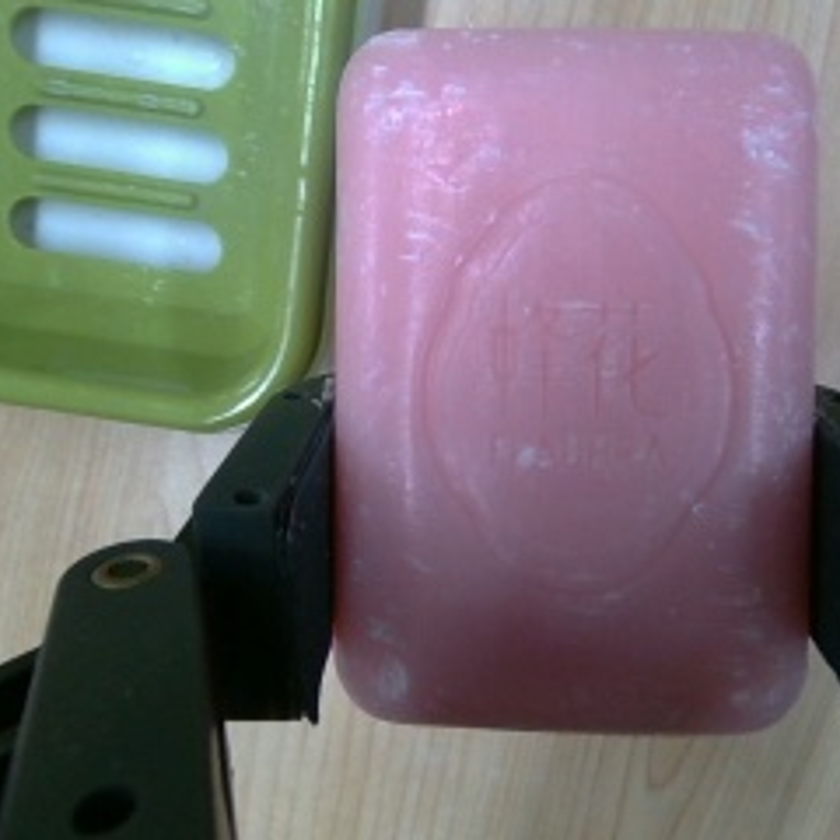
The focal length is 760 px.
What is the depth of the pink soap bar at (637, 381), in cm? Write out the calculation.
Physical span ≈ 4.5 cm
Edge pixels: (337, 381), (810, 381)
Span in pixels = 810 - 337 = 473 px
Distance from the camera = focal length · physical span / span in pixels = 760 · 4.5 / 473 = 7.2 cm
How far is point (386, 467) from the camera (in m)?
0.07
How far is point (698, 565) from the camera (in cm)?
7.1
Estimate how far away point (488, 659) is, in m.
0.07
